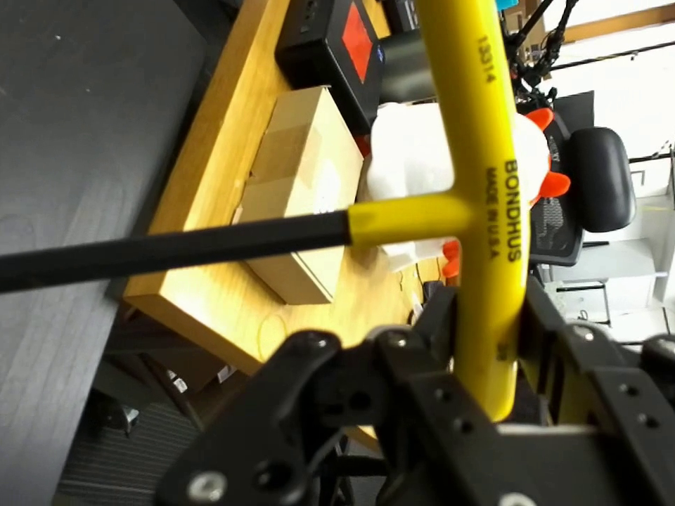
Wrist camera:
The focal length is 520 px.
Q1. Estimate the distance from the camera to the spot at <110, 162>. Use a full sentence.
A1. The estimated depth of the spot at <110, 162> from the camera is 30.1 cm.

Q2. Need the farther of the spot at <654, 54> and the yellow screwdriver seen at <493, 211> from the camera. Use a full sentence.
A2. Of the pair the spot at <654, 54> and the yellow screwdriver seen at <493, 211>, the one farther out is the spot at <654, 54>.

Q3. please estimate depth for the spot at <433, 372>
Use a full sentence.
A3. The picture puts the spot at <433, 372> at a depth of 10.5 cm.

